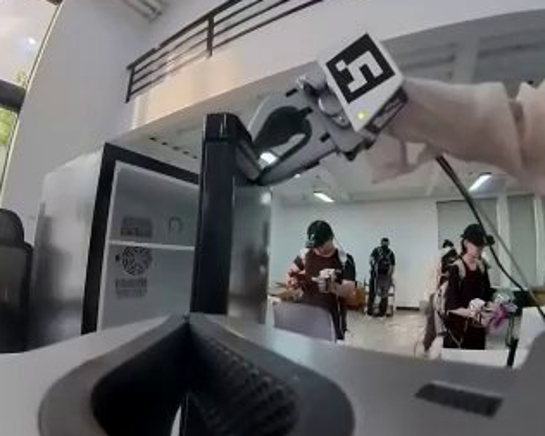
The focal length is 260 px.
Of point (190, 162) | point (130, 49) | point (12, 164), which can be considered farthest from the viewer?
point (190, 162)

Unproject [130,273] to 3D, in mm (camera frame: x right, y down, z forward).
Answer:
(-320, 137, 538)

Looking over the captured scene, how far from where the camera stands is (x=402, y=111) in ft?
0.893

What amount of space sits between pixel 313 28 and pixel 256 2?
0.905 meters

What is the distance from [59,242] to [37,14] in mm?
4266

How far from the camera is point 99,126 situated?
278.0 cm

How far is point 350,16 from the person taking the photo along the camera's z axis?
1624 millimetres

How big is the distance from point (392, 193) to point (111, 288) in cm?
614.3

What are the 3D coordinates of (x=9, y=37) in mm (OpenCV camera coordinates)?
(-3136, -2312, 1663)

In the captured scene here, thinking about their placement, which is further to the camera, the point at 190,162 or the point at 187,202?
the point at 190,162

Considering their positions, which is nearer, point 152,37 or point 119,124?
point 119,124

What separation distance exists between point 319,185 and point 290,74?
3.612m

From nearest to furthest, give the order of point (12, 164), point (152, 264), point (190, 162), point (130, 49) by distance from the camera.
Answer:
point (152, 264)
point (12, 164)
point (130, 49)
point (190, 162)

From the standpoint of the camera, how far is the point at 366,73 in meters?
0.226

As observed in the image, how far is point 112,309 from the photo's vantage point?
500 millimetres

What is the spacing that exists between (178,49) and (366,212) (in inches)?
207.32

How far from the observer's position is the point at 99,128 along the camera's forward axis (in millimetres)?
2781

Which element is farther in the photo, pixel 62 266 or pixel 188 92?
pixel 188 92

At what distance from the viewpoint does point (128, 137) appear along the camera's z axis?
2755 mm

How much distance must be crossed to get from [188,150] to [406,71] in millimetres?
3223

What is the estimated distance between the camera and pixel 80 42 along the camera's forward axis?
94.98 inches

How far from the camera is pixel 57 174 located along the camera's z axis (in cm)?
40.1

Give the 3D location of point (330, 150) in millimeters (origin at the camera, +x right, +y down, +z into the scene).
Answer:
(64, -70, 283)
